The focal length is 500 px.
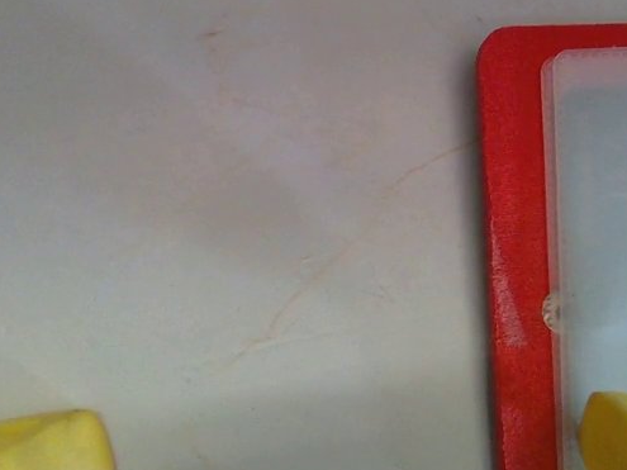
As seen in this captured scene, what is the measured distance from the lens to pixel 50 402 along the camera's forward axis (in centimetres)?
9.0

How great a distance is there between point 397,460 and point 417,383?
0.052ft

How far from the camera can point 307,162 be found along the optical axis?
0.094 meters

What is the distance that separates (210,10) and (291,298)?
2.19 inches

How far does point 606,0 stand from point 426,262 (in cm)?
6.6

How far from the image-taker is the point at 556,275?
0.324ft

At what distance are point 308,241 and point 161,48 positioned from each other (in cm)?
4.5

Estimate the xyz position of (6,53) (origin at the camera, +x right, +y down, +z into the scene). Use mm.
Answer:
(-54, -32, 89)

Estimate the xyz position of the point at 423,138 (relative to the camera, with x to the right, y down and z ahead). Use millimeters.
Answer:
(21, -19, 97)

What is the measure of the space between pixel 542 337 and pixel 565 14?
0.065 metres

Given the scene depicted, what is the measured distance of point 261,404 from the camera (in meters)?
0.094

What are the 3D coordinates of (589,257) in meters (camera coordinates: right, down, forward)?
(0.057, 0.005, 0.100)

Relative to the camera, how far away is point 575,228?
100 mm

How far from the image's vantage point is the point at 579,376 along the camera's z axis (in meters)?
0.100

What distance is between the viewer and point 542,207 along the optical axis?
0.315ft

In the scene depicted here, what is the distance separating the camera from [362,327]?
96 mm

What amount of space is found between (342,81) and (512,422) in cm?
7.4

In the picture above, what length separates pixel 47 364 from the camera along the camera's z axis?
9.0 cm
